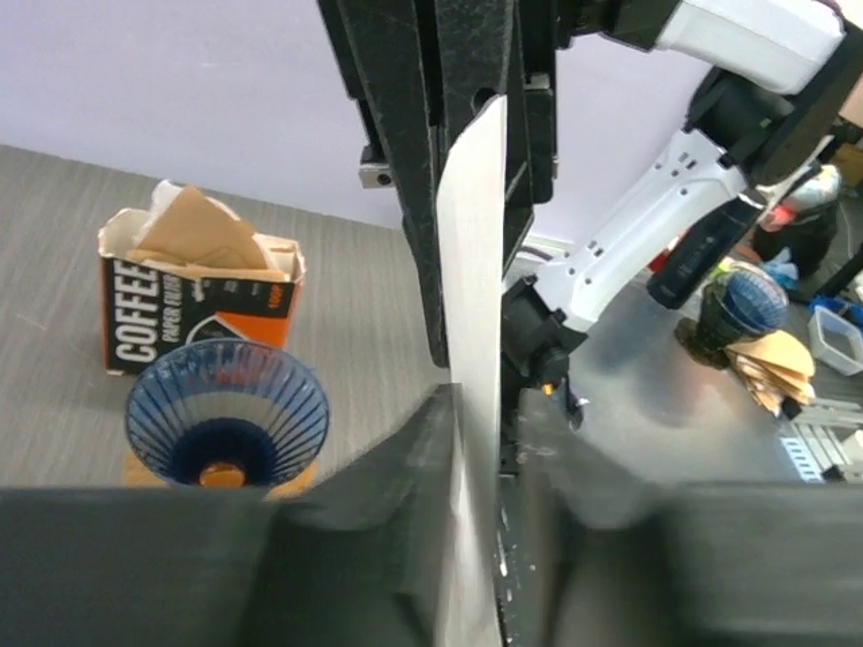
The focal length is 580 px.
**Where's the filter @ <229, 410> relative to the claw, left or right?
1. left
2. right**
1

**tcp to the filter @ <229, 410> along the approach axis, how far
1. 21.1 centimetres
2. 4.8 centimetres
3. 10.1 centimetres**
3

